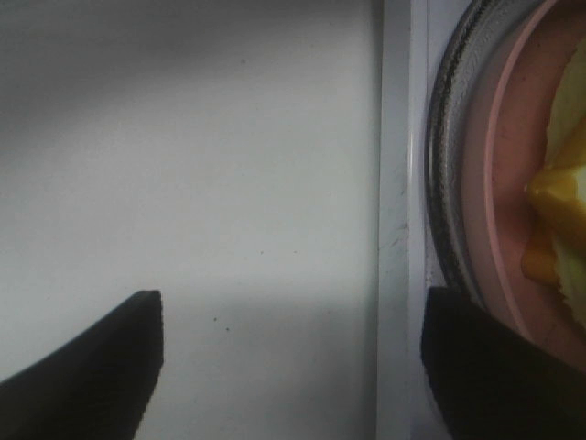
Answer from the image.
(1) Quick one: gripper-relative move to the sandwich near [560, 197], all three components, in cm?
Solution: 9.4 to the right, 1.7 up, 4.7 forward
(2) What left/right and up/down correction puts the round pink plate near [498, 182] dead ahead of the jaws, in cm?
Solution: 9.3 to the right, 0.8 up
(3) How far must you still advance to be level with the round pink plate near [498, 182], in cm? Just the number.
Solution: 9.1
